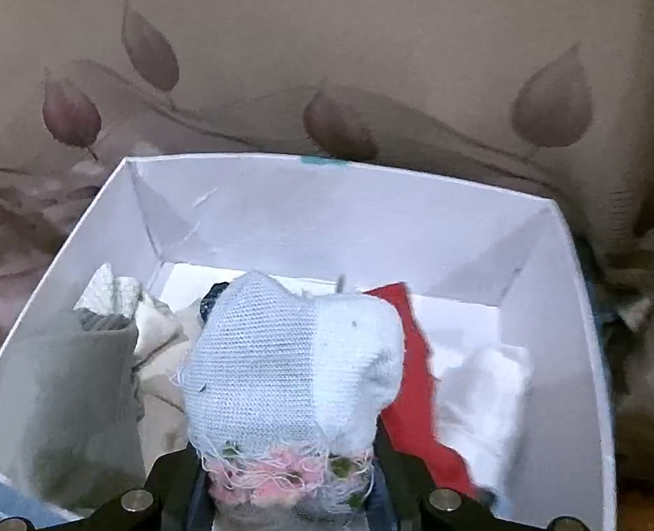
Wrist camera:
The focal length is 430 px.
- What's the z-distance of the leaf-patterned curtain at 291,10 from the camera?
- 0.228 m
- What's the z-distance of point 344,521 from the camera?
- 0.089 m
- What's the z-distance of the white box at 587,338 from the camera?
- 0.181 m
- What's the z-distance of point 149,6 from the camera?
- 0.244 m
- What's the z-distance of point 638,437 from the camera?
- 0.324 m
